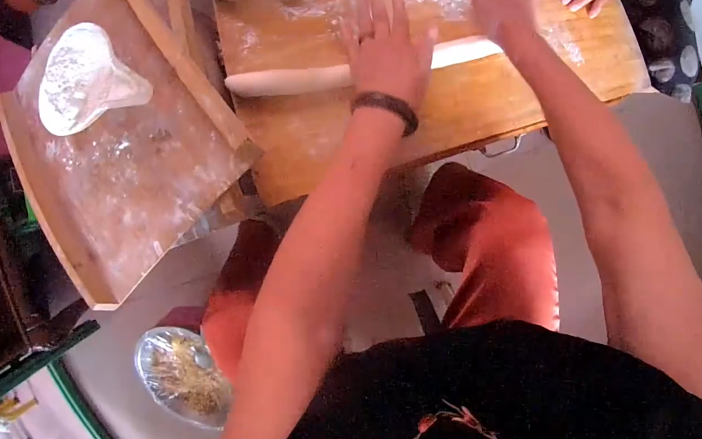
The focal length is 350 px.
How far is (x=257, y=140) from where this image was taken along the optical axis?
16.88 inches

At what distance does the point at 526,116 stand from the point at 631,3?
14.20 inches

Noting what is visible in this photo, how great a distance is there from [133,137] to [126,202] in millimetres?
77

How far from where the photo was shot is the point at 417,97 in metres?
0.343

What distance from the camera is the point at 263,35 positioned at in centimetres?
41.5

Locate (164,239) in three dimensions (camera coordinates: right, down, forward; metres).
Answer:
(-0.215, 0.028, 0.358)

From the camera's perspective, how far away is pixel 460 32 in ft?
1.338

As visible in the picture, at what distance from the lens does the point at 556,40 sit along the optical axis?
0.410 m

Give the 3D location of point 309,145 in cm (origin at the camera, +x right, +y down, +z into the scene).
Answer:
(-5.3, -9.1, 42.6)

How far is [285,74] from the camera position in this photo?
1.300 feet

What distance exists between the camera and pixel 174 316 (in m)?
0.696

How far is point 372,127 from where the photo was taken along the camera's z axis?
333mm

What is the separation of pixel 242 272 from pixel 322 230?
22.7 cm

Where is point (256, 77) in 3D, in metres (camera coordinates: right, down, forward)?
(-0.122, -0.175, 0.398)

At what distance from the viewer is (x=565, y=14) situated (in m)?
0.402
